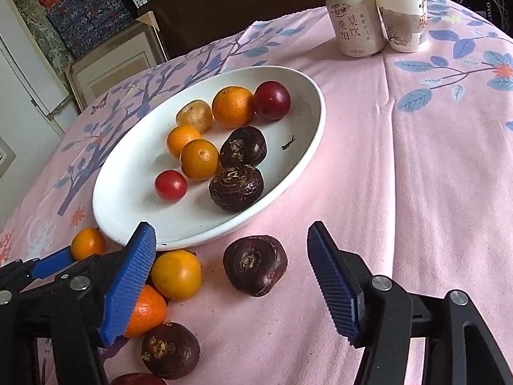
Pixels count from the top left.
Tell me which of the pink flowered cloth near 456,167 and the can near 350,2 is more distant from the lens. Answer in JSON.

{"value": "can"}

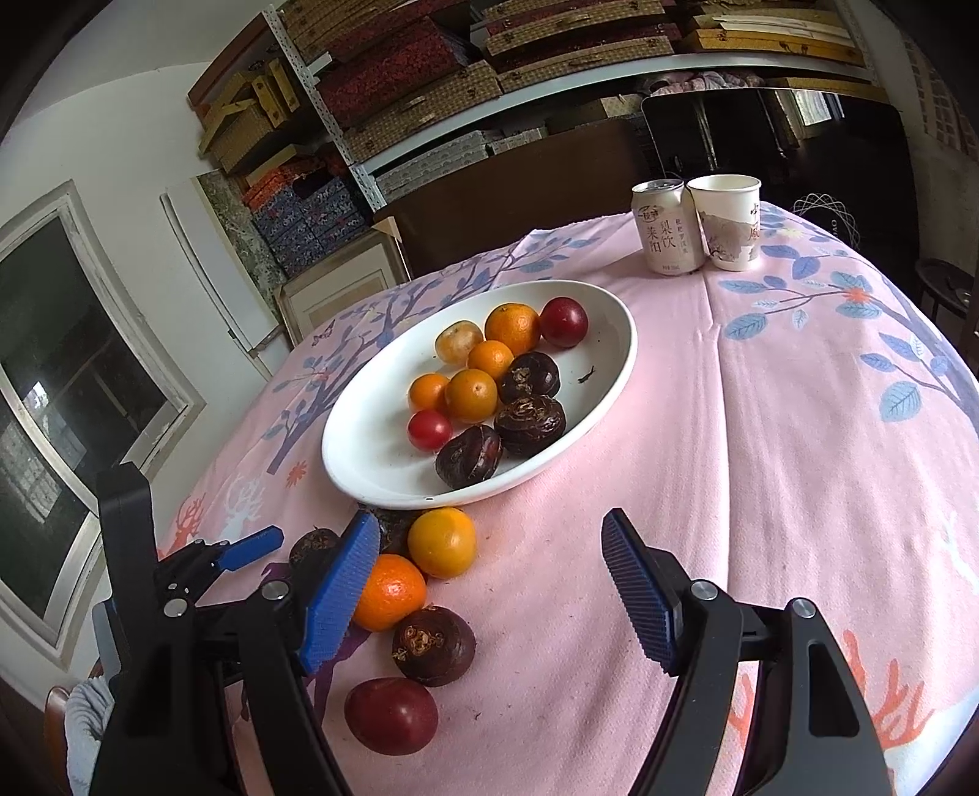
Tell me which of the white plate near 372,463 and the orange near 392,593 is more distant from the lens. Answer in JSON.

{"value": "white plate"}

